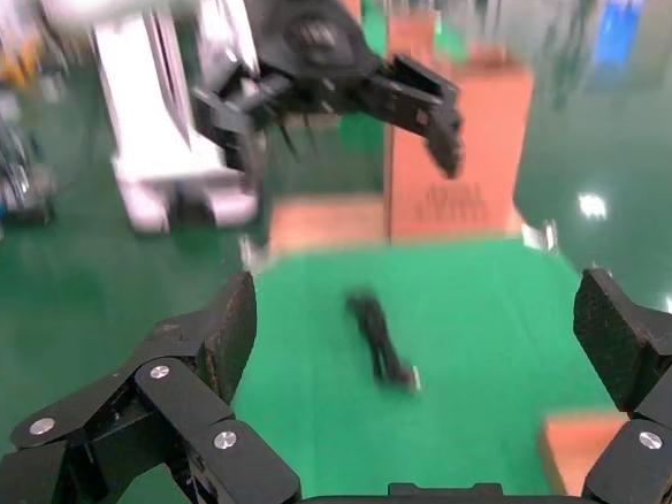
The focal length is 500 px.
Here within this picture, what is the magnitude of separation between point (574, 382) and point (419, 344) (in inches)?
8.89

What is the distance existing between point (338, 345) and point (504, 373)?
0.248 m

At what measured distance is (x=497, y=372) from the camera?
0.694 meters

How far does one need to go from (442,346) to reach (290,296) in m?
0.280

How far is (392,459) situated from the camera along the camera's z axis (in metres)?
0.597

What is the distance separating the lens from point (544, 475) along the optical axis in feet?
1.821

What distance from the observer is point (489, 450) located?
0.590 m

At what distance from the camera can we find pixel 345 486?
574 millimetres

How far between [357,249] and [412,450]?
17.78 inches

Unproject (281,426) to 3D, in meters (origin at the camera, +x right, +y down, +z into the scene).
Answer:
(-0.069, 0.225, 0.652)

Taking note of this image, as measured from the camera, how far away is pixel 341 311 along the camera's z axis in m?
0.831

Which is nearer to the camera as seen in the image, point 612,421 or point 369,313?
point 612,421

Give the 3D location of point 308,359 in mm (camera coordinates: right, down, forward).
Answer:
(-38, 159, 747)

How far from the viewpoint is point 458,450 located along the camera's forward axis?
1.950ft

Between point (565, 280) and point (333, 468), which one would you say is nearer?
point (333, 468)

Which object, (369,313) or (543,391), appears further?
(369,313)

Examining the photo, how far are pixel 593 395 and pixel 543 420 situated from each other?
9.8 cm

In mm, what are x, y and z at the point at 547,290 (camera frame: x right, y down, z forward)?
(365, 67, 832)

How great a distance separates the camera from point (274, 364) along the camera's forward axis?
29.31 inches

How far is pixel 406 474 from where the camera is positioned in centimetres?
57.8

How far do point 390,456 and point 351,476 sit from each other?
2.11 inches
